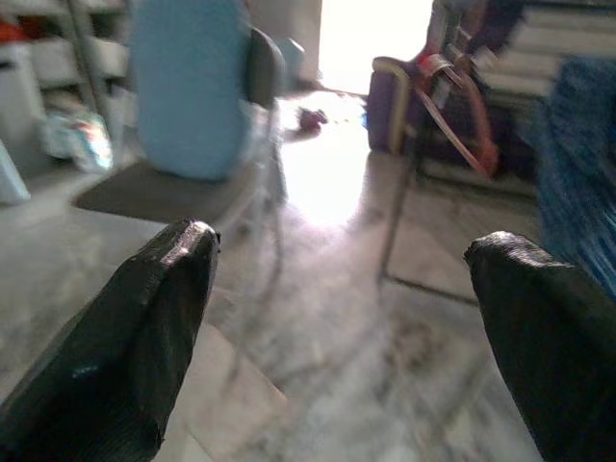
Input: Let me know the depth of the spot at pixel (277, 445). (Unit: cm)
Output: about 80.6 centimetres
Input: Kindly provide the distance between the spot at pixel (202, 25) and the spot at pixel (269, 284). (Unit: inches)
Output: about 27.8 inches
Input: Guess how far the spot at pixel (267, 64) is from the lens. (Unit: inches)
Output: about 34.3 inches
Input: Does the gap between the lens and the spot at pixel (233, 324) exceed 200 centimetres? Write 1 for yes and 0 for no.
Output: 0
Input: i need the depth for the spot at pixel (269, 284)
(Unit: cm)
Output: about 118.8 centimetres
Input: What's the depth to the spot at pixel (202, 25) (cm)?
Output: about 82.1 centimetres
